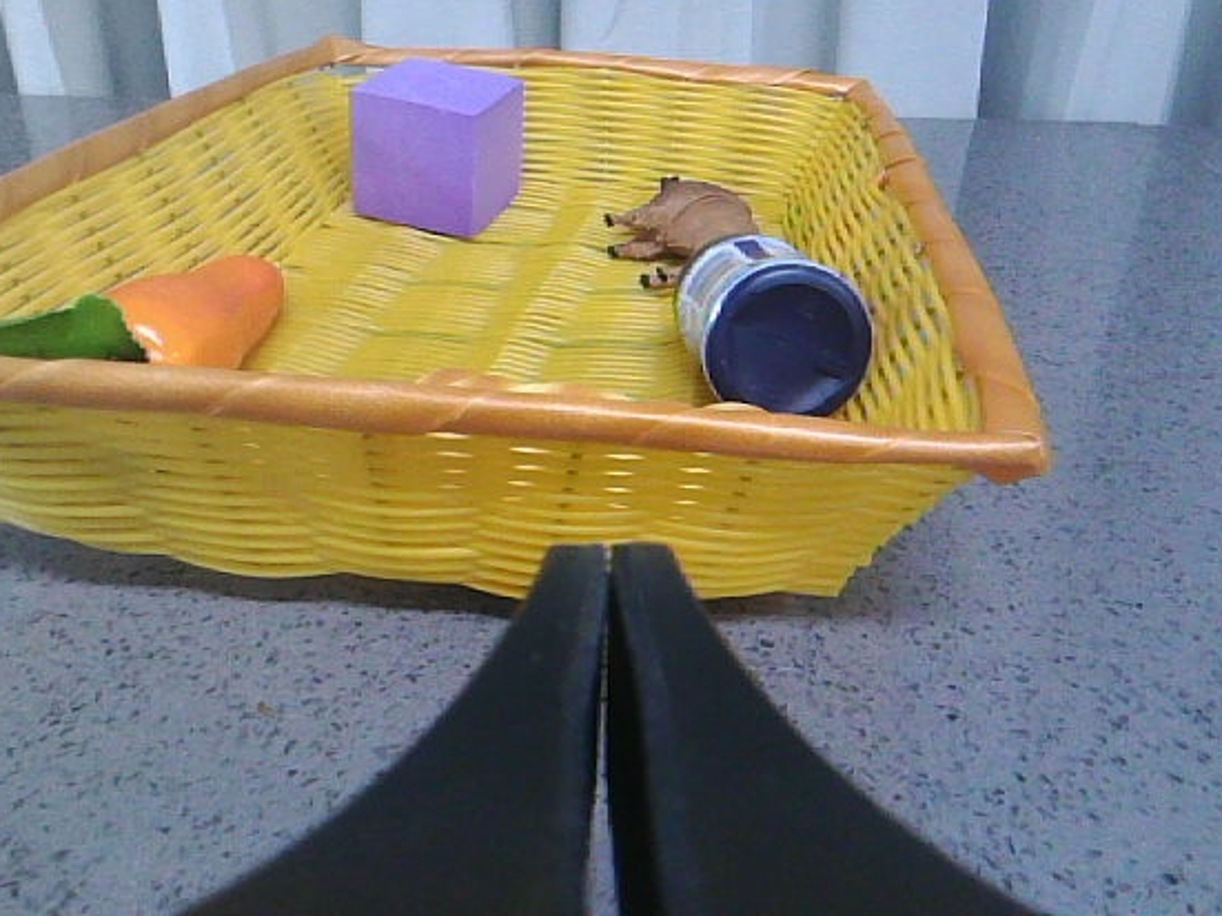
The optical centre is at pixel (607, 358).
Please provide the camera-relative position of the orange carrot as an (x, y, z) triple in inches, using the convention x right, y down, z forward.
(-4.8, -0.5, 13.1)
